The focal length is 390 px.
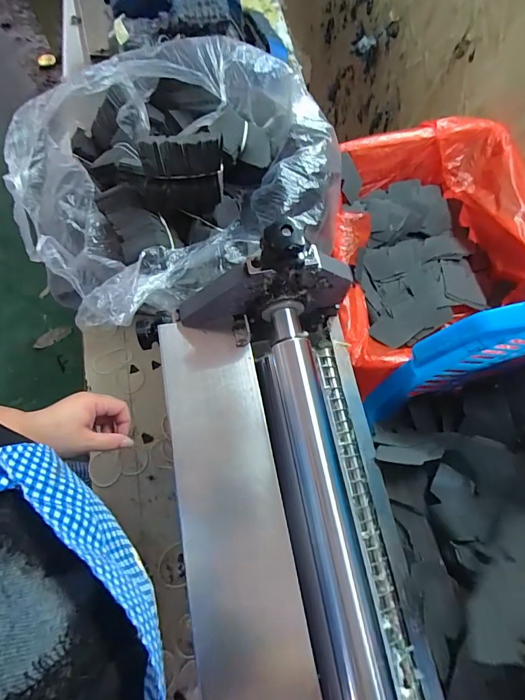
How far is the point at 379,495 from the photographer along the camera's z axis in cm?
44.6

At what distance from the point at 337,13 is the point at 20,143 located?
3.010ft

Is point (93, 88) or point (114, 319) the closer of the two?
point (114, 319)

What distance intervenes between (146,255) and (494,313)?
381 mm

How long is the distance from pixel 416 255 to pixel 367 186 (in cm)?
15.0

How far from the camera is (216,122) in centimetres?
51.3

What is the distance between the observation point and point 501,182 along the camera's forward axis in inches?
21.92

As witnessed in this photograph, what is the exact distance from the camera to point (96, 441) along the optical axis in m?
0.440

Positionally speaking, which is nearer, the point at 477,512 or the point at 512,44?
the point at 477,512

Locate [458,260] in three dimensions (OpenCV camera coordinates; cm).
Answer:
(31.6, -14.6, 61.6)

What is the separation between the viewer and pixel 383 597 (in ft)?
1.305

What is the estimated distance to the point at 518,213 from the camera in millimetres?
517

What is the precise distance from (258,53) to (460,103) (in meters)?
0.390

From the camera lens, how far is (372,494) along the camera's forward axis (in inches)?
17.26

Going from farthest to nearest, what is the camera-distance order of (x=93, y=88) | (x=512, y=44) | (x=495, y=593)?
1. (x=512, y=44)
2. (x=93, y=88)
3. (x=495, y=593)

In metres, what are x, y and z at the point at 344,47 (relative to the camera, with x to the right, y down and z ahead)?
(0.230, -0.857, 1.040)

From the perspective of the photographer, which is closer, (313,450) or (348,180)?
(313,450)

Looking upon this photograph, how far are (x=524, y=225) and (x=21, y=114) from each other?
69.3cm

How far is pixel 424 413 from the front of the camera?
0.571 m

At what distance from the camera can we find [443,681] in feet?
1.396

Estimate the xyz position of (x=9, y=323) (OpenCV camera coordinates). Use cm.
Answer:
(-83.0, -9.3, 129.0)

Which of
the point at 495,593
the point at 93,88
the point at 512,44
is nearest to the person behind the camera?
the point at 495,593

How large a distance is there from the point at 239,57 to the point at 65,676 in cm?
60.6
